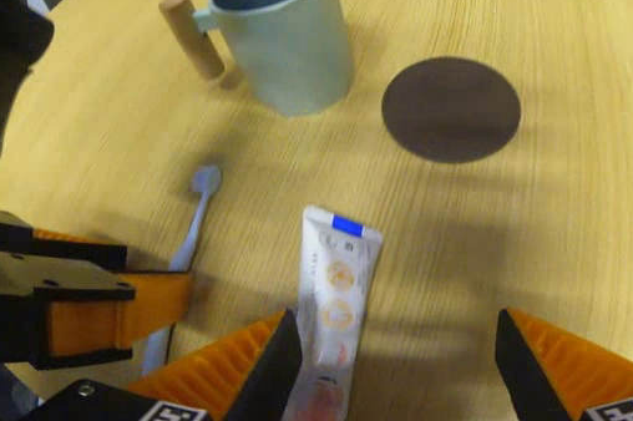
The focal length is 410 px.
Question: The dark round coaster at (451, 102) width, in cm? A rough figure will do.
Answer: Looks like 9cm.

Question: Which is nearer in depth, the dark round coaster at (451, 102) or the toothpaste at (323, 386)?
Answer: the toothpaste

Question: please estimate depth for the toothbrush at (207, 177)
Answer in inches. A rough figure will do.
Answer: 10in or so.

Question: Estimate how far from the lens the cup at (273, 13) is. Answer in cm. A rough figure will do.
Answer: Around 20cm.

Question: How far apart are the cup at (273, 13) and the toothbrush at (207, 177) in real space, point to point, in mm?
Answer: Just about 135mm.

